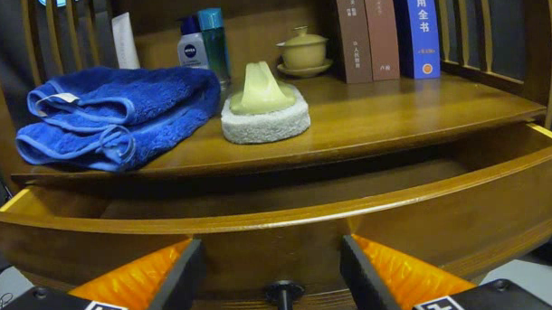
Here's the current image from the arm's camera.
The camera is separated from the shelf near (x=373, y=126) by 22 centimeters.
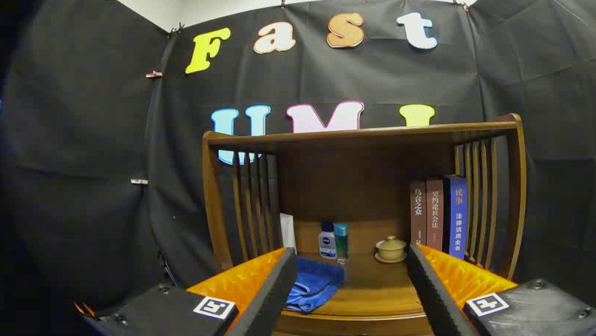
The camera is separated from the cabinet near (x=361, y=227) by 68 centimeters.
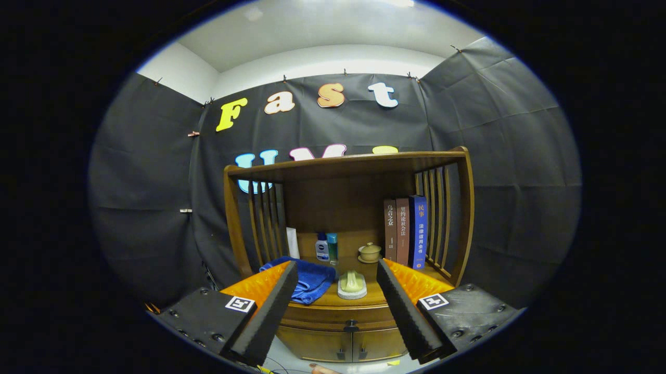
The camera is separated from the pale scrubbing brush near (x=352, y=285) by 36 centimeters.
